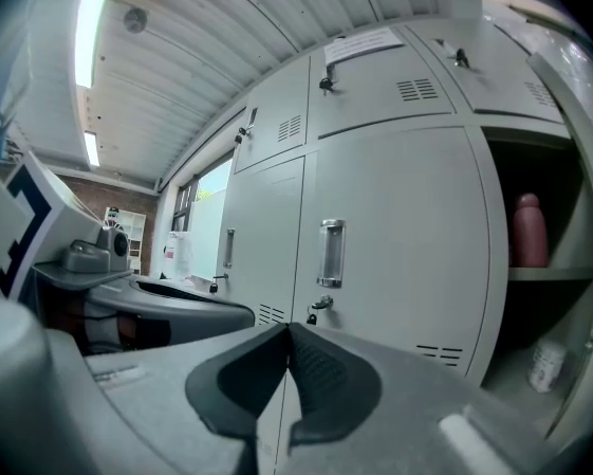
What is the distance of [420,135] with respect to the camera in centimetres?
19.4

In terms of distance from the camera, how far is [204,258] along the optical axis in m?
2.18

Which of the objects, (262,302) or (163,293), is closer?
(163,293)

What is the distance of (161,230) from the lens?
118.49 inches

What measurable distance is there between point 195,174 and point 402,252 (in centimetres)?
365.9

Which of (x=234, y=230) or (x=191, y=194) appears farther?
(x=191, y=194)

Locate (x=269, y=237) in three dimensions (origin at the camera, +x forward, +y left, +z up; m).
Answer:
(0.339, 0.059, 0.000)

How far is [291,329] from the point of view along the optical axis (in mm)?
97

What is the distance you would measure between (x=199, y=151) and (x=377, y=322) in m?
2.95

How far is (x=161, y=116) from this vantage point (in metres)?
1.53

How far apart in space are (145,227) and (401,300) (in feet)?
16.85

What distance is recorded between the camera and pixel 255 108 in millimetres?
483

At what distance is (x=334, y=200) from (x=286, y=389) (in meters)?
0.39

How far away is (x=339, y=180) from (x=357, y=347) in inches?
10.03

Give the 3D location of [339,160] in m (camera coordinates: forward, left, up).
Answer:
(0.271, -0.079, 0.140)

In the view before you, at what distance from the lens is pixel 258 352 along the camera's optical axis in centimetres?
6.8

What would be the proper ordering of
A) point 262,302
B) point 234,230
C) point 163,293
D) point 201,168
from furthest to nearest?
1. point 201,168
2. point 234,230
3. point 262,302
4. point 163,293

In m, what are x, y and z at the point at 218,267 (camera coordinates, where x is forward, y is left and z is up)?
(0.443, 0.234, -0.088)

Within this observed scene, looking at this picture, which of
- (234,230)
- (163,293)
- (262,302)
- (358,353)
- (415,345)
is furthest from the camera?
(234,230)

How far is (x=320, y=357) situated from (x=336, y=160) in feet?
0.96

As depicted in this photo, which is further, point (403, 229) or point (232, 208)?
point (232, 208)

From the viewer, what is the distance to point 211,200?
7.516 feet

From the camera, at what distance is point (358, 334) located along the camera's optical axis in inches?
8.16
